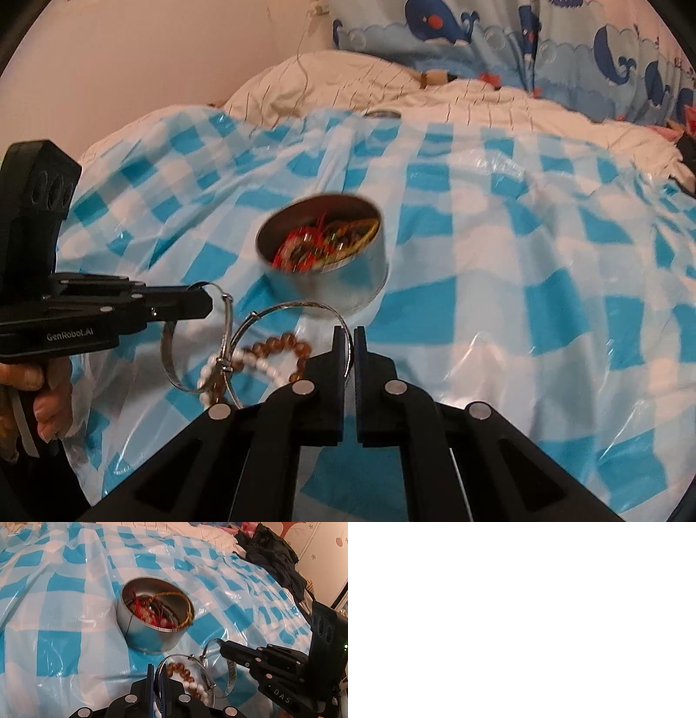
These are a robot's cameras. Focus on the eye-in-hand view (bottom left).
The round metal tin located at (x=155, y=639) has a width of 8.7 centimeters.
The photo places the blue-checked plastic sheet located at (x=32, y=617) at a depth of 14.3 centimeters.
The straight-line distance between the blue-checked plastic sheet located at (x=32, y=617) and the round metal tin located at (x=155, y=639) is 15.7 centimeters.
